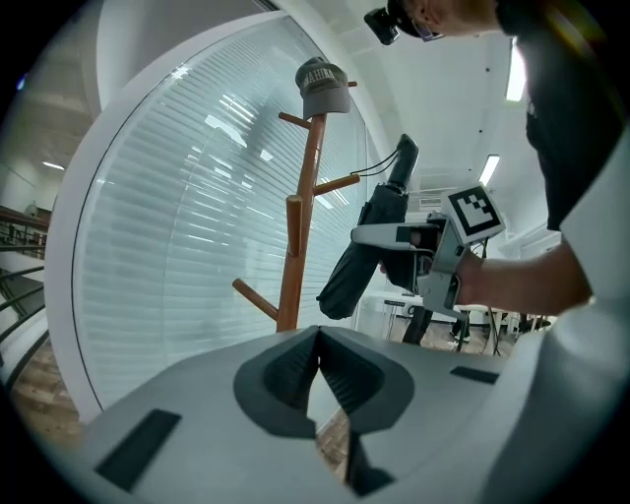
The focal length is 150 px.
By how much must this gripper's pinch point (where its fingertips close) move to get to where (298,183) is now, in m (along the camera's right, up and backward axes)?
(-0.038, 0.176, -0.141)

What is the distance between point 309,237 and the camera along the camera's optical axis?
0.501 meters

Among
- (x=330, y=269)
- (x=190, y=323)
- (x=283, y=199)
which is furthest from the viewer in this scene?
(x=330, y=269)

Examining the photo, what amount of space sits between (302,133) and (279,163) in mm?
196

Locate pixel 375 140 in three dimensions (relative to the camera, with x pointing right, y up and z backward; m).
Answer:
(0.698, 1.302, -1.415)

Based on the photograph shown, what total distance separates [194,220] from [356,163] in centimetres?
98.8

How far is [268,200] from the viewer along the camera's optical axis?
359 mm

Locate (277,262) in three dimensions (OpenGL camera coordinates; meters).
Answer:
(-0.102, -0.027, -0.389)

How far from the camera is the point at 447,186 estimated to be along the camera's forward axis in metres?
2.968

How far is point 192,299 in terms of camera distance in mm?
221

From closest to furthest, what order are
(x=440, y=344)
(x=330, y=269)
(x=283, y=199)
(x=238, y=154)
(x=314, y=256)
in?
(x=238, y=154) → (x=283, y=199) → (x=314, y=256) → (x=330, y=269) → (x=440, y=344)

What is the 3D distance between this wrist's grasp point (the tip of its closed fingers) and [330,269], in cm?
51.4

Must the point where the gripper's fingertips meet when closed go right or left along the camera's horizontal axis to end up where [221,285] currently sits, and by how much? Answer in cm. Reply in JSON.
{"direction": "left", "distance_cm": 19.9}

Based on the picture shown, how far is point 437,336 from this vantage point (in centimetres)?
213.7

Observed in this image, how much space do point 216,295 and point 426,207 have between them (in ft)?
15.179

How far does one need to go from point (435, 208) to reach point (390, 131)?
2.385 meters

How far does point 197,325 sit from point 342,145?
96.0cm

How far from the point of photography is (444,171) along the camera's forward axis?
2.556 m

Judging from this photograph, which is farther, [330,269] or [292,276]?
[330,269]

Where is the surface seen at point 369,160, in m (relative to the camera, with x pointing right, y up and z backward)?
(0.472, 0.795, -1.132)

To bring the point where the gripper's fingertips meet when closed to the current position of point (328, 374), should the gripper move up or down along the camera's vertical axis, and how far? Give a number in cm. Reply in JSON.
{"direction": "down", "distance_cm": 3.4}

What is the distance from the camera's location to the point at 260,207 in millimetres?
340

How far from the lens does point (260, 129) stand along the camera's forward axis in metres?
0.315

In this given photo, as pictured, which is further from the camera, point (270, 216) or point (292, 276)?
point (270, 216)

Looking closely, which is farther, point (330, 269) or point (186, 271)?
point (330, 269)

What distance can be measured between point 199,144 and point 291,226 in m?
0.267

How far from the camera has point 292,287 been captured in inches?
8.74
